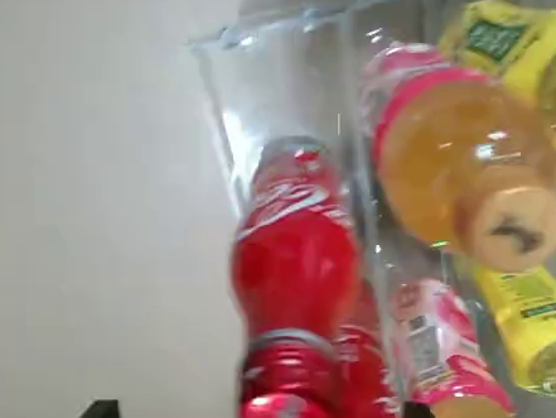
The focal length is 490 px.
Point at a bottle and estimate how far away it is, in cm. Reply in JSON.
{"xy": [463, 157], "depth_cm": 16.3}
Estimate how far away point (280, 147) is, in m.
0.259
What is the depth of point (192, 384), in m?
0.577
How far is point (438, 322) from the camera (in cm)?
35.3
